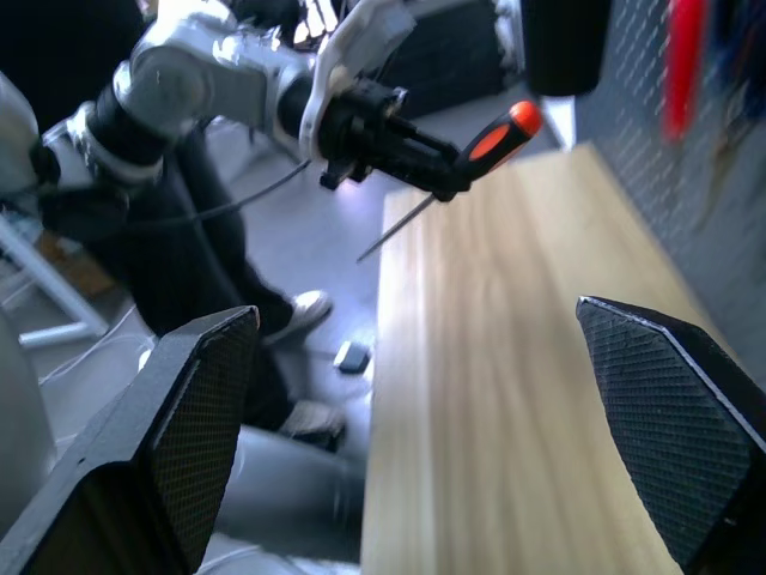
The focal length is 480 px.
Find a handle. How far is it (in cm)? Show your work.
Position in the image: (517, 126)
Opposite edges: (464, 176), (535, 105)
Apparent size = √((535 - 464)² + (176 - 105)²) = 100 px
Physical size ≈ 6.0 cm
Depth = focal length · physical size / apparent size = 480 · 6.0 / 100 = 28.8 cm
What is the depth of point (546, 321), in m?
0.423
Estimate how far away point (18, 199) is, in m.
0.343
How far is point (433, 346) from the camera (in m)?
0.441
